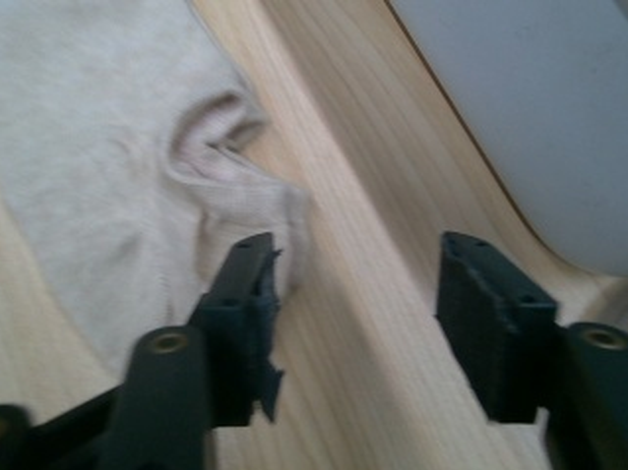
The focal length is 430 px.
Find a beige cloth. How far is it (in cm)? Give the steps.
Position in the image: (119, 113)
Opposite edges: (9, 201), (245, 80)
Size in the image = sqrt((245 - 9)^2 + (201 - 80)^2) = 265 px
True size ≈ 9.0 cm
Depth = focal length * true size / size in the image = 430 * 9.0 / 265 = 14.6 cm
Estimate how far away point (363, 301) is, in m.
0.141
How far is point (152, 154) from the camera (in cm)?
14.9
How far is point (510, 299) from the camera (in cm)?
7.0
